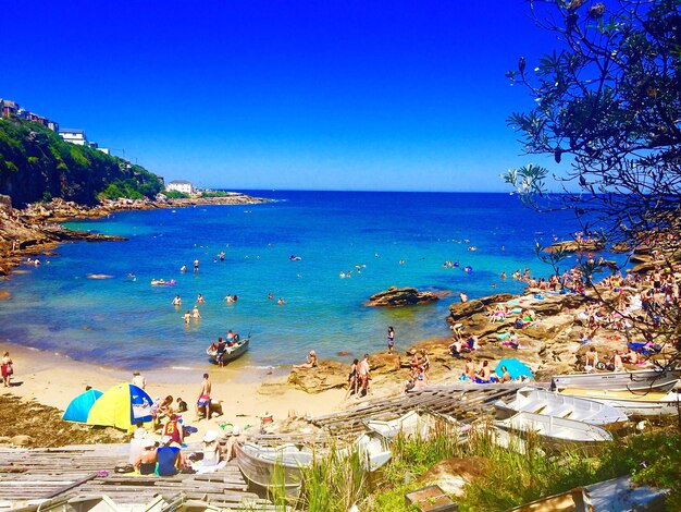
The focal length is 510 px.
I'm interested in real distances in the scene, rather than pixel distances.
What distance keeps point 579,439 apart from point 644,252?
11.4 ft

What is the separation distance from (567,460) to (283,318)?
72.5 feet

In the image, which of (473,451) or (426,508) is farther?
(473,451)

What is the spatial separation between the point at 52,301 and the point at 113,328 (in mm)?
8245

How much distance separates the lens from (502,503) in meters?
5.48

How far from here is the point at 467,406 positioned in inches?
456

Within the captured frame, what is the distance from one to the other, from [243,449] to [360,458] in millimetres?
2573

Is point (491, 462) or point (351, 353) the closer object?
point (491, 462)

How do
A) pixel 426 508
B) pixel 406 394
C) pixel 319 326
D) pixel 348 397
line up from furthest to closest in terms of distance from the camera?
pixel 319 326
pixel 348 397
pixel 406 394
pixel 426 508

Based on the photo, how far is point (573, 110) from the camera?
181 inches

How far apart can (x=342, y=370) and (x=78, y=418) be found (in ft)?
28.6

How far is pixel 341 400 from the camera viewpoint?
16.2 meters

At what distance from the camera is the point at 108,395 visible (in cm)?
1395

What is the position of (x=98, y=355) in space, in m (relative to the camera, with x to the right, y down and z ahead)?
(-10.55, 4.34, 22.03)

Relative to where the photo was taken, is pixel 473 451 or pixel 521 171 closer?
pixel 521 171

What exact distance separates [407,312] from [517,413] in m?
20.3

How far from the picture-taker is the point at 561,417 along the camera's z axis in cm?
923

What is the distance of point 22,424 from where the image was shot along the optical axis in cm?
1422

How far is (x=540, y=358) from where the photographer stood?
20047 mm

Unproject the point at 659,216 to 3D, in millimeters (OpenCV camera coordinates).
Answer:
(2728, -339, 4316)

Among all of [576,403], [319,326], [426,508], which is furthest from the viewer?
[319,326]

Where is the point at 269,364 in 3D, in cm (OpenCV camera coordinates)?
(-294, 447, 2084)

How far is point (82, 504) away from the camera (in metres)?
7.17
